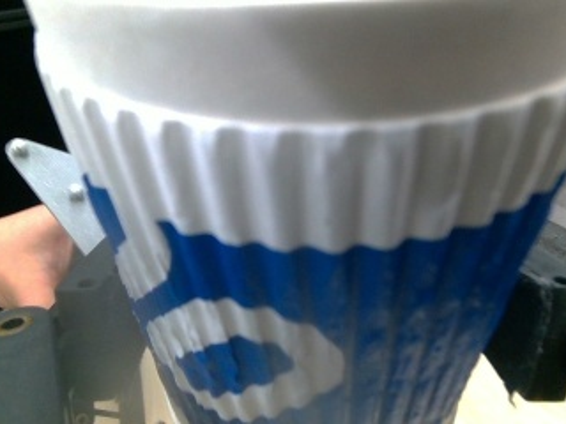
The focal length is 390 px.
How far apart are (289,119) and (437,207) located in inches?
0.83

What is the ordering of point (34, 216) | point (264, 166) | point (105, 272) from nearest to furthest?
point (264, 166), point (105, 272), point (34, 216)

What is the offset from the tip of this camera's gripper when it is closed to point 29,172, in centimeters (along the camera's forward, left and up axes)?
(3.2, 10.3, 2.2)

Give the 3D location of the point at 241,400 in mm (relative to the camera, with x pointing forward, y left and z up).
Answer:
(63, 7, -31)

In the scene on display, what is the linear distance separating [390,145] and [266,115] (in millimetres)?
14

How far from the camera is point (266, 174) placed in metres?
0.043

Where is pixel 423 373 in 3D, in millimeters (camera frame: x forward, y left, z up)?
(65, -23, -27)

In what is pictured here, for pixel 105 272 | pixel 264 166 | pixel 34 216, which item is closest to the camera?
pixel 264 166

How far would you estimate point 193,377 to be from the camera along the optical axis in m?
0.064

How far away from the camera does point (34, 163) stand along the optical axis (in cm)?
14.6

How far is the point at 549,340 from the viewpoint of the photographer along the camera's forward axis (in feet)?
0.232

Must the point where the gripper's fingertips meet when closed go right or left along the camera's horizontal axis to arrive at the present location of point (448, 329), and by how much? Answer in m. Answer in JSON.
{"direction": "right", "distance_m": 0.022}

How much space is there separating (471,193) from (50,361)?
2.39 inches

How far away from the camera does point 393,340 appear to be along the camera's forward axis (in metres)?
0.058

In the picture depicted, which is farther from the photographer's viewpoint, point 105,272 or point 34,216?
point 34,216

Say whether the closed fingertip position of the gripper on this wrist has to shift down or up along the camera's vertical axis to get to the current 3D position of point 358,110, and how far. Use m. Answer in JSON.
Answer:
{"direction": "up", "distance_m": 0.017}

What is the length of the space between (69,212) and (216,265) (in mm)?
124

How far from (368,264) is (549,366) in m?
0.050

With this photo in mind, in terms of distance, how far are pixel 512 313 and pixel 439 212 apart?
1.71 inches

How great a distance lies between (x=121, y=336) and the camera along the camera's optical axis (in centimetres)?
7.1

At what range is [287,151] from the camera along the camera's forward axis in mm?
42

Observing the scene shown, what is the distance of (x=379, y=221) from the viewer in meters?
0.047

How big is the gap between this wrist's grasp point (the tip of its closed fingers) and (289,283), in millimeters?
62

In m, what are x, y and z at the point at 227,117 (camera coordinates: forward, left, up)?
(0.042, 0.006, 0.010)

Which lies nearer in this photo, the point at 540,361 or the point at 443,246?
the point at 443,246

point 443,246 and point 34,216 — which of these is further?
point 34,216

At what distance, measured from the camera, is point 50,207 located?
14.5 centimetres
